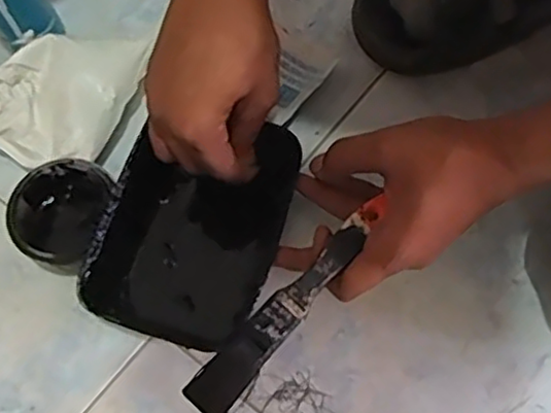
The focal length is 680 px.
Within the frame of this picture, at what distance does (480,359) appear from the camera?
1.590 feet

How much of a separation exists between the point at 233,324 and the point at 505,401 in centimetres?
20.6

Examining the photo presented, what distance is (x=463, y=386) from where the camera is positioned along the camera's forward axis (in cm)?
47.7

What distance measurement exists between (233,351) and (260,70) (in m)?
0.169

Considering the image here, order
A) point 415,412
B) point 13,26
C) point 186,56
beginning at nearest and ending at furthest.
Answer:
point 186,56 → point 415,412 → point 13,26

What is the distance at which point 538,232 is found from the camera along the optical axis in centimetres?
51.6

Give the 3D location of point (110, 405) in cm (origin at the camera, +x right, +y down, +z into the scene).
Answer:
(-11.7, 14.2, 48.4)

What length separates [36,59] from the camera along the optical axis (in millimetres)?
549

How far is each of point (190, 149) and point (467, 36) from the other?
26.1 cm

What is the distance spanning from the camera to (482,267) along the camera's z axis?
51.1cm

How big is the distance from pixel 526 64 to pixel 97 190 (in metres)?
0.370

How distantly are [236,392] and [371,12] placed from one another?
33.5 cm

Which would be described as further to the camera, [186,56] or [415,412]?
[415,412]

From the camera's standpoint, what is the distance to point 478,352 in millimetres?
487

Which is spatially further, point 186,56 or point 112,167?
point 112,167

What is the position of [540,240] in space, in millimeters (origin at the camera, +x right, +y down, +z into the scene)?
(207, 26, 515)

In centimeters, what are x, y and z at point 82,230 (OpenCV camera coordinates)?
(-14.3, 1.8, 51.9)

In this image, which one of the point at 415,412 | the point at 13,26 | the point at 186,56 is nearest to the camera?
the point at 186,56

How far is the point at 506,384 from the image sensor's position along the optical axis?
0.478 metres

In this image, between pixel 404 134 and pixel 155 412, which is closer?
pixel 404 134

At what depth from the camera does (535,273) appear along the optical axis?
507 millimetres

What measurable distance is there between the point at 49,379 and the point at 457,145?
1.079 ft

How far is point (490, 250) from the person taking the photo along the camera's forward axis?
0.514 metres
